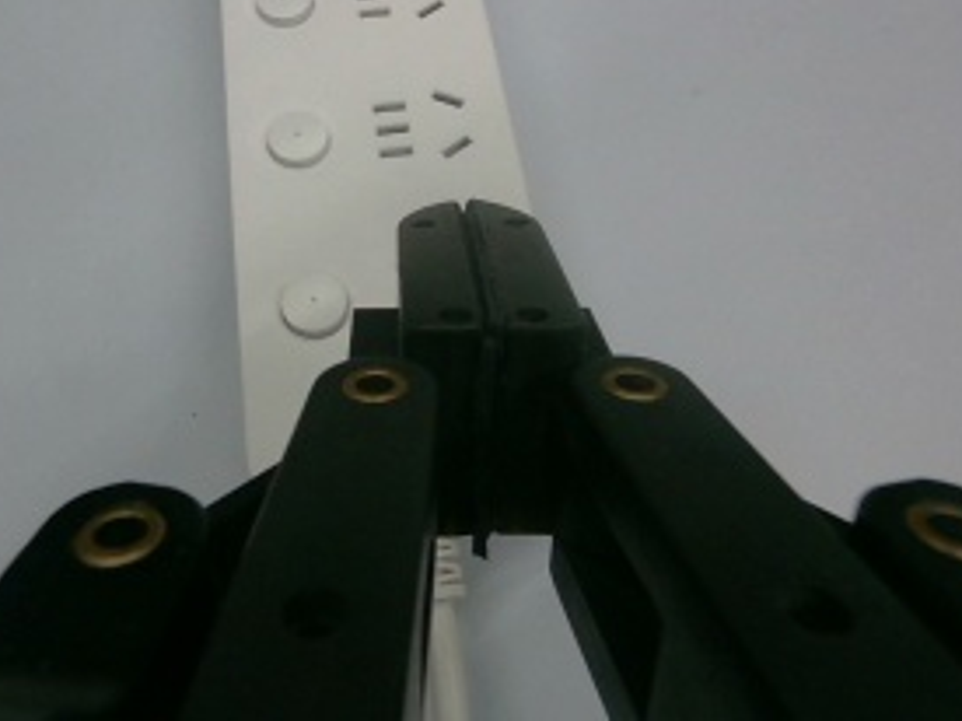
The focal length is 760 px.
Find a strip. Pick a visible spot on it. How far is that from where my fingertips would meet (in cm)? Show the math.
Where the fingertips would meet: at (443, 268), depth ~ 10.8 cm
Strip: at (369, 75), depth ~ 18.8 cm
Ahead = object depth - fingertip depth = 18.8 - 10.8 = 8.0 cm
Right of the fingertips ~ -1.5 cm
Down from the fingertips ~ -5.1 cm
Straight-line distance = sqrt(ahead**2 + right**2 + down**2) = sqrt(8.0**2 + (-1.5)**2 + (-5.1)**2) = 9.6 cm
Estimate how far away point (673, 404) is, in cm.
7.5
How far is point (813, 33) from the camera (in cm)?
23.1
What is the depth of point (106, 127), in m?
0.22
